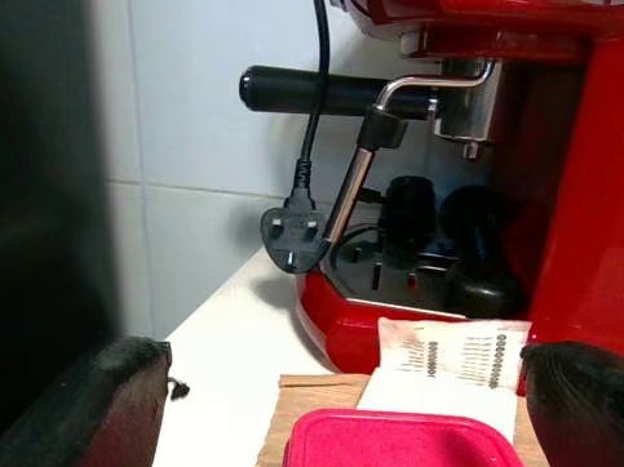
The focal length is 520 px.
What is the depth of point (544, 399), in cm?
9.4
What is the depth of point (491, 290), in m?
0.276
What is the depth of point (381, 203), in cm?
40.9
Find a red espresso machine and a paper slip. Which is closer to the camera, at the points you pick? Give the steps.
Red espresso machine: pixel (603, 149), depth ≈ 21.6 cm
Paper slip: pixel (441, 368), depth ≈ 24.4 cm
Depths: 21.6 < 24.4
Closer to the camera: red espresso machine
